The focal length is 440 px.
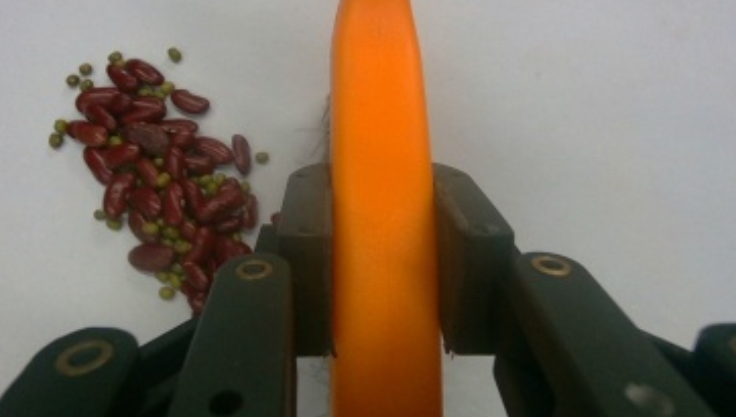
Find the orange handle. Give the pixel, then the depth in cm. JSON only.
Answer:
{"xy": [375, 114], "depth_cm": 8.3}

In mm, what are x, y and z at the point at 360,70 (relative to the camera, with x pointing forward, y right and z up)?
(84, -2, 26)

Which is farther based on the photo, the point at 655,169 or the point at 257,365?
the point at 655,169

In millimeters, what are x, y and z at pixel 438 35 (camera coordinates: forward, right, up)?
(195, 30, 76)

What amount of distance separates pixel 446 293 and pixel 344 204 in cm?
2.5

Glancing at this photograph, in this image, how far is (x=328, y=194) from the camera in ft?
0.290

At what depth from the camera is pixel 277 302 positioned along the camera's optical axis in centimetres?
6.3

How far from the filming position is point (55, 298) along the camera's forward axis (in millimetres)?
138

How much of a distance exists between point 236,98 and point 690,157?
194 millimetres

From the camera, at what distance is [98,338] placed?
0.060 metres

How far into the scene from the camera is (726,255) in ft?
0.616

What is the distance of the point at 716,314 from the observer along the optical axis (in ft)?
0.587

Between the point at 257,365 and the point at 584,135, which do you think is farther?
the point at 584,135

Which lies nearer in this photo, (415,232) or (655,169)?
(415,232)

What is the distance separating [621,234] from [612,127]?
0.048 metres

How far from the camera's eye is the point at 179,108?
164 millimetres

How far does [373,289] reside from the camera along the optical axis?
0.270 ft

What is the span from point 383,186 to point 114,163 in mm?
113
